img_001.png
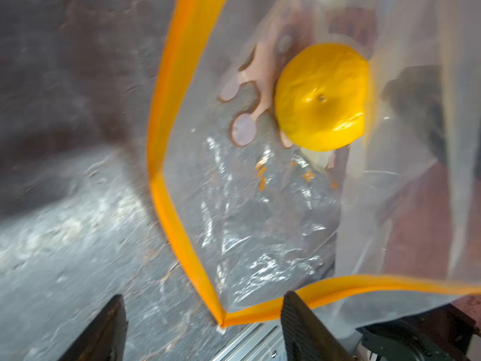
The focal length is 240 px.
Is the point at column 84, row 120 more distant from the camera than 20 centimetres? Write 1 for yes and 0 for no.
0
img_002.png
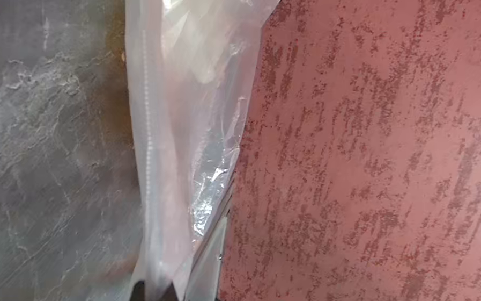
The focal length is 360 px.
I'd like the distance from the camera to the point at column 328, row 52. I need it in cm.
49.7 centimetres
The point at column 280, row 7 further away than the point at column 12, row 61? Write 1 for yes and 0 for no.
1
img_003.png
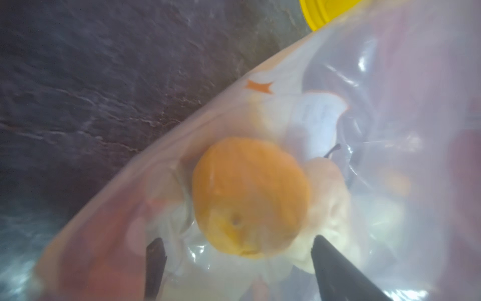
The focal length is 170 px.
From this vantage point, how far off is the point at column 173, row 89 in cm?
11.0 centimetres
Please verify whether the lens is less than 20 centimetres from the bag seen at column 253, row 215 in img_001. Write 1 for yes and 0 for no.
0
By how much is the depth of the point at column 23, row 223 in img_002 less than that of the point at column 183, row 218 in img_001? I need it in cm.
2.9 centimetres
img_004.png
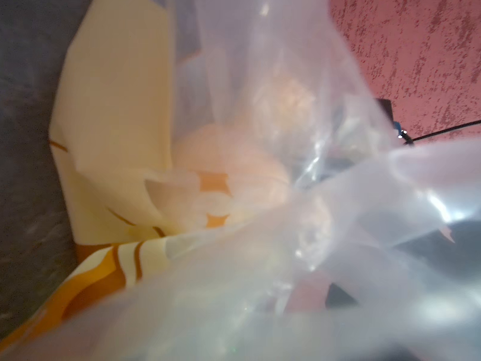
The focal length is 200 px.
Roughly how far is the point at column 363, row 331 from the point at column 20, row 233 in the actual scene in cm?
11.9 centimetres
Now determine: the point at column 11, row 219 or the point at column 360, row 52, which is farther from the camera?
the point at column 360, row 52
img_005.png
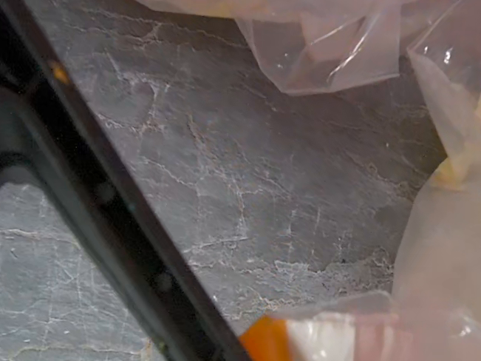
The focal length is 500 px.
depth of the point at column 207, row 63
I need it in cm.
30.7 centimetres
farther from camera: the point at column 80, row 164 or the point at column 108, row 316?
the point at column 108, row 316
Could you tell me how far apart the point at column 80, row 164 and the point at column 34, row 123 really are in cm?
0.8 centimetres
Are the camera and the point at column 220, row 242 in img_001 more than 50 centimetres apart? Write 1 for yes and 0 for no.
0
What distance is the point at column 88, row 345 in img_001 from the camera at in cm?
6.5 centimetres
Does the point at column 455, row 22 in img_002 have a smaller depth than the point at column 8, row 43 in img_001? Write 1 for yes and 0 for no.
0
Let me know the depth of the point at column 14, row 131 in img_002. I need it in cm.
12.7 centimetres
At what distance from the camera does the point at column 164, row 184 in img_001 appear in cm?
15.6 centimetres
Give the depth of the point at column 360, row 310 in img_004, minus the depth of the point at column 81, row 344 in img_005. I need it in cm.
-18.6 centimetres
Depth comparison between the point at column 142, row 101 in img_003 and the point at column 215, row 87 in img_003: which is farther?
the point at column 215, row 87 in img_003
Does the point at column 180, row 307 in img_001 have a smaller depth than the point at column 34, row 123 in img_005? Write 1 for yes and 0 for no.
0
